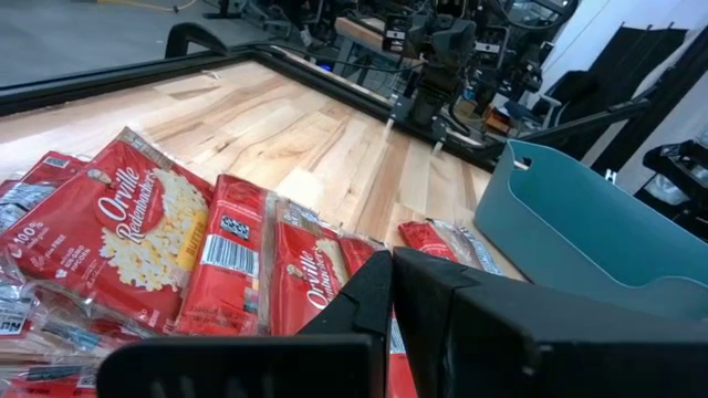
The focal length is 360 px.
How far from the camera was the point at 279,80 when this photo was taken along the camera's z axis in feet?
2.427

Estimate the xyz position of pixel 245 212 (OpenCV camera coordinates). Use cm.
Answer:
(-10.1, 0.9, 32.2)

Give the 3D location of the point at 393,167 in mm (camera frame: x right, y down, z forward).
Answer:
(61, -60, 609)

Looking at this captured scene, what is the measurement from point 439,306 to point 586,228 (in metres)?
0.570

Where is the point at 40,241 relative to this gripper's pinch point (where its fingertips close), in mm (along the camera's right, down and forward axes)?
(-172, 1, 72)

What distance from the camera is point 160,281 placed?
0.235 m

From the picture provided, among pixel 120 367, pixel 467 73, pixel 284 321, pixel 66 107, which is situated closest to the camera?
pixel 120 367

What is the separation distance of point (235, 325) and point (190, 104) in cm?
39.6

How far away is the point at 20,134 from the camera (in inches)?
12.96

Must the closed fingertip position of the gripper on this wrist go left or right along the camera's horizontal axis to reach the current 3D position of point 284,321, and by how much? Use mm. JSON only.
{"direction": "left", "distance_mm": 60}

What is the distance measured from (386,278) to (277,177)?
387 mm

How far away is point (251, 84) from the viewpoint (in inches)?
26.39

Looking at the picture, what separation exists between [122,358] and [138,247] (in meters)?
0.228

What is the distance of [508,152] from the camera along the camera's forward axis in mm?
468

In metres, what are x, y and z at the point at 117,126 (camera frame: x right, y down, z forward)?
(-0.272, -0.086, 0.403)

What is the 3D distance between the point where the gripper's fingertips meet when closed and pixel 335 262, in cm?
21.9

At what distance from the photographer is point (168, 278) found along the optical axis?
9.48 inches

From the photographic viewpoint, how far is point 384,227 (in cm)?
45.4

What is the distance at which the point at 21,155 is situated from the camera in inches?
12.19

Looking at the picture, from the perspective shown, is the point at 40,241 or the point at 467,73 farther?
the point at 467,73

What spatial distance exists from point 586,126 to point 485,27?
297 millimetres

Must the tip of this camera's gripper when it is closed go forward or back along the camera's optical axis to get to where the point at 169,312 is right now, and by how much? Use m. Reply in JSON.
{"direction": "forward", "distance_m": 0.119}

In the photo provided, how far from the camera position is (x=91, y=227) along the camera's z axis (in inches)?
8.29

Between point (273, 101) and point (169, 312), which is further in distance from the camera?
point (273, 101)

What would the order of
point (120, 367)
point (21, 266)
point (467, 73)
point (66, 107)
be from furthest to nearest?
point (467, 73) → point (66, 107) → point (21, 266) → point (120, 367)

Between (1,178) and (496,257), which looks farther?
(496,257)

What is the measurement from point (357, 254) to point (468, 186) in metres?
0.373
